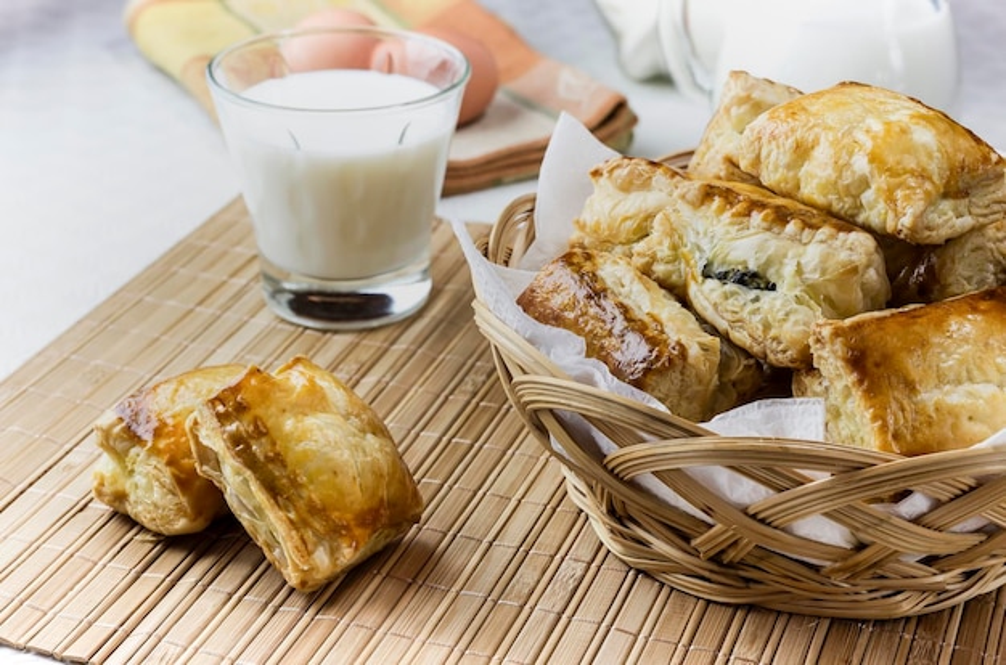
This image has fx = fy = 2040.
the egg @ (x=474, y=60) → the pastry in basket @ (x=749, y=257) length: 13.0 inches
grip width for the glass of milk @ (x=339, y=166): 2.7 inches
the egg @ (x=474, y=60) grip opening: 1.5 inches
